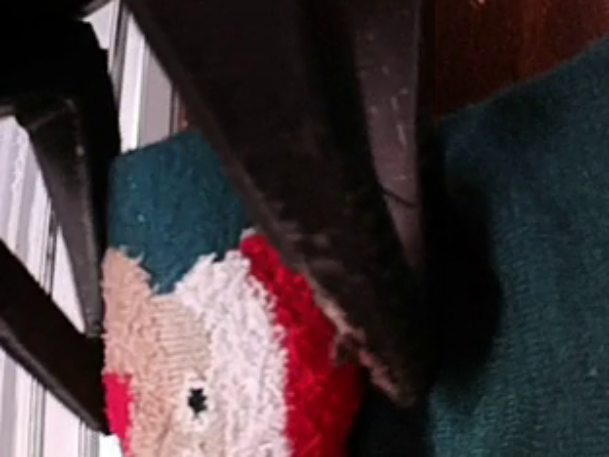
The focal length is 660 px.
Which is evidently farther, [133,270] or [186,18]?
[133,270]

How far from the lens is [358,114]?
6.1 cm

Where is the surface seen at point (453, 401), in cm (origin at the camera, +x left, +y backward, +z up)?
(-2.0, -8.4, -2.3)

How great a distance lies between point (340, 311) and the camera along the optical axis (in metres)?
0.072

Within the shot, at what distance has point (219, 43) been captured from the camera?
5.5cm

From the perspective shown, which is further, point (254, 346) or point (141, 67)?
point (141, 67)

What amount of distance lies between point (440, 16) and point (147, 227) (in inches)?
2.33

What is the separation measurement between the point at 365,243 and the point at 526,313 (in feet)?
0.091

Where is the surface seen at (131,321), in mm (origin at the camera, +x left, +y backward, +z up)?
(23, -88, -13)

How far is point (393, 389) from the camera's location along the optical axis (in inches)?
3.09

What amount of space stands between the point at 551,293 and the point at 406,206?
2.2 centimetres

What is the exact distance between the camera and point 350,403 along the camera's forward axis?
3.23 inches

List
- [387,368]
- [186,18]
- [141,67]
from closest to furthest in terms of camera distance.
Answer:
[186,18], [387,368], [141,67]

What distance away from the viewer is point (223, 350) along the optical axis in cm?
8.0

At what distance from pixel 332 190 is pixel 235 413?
0.106ft

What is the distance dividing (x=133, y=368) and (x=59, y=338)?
2.2 cm

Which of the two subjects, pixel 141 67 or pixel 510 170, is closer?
pixel 510 170

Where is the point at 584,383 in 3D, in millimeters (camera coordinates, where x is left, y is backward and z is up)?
(-34, -74, -19)

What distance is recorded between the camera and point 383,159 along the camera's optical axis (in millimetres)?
88

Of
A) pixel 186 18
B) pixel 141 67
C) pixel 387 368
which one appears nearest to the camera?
pixel 186 18

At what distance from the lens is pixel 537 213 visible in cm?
8.2

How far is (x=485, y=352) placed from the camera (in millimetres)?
83

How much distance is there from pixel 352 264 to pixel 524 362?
0.029 metres
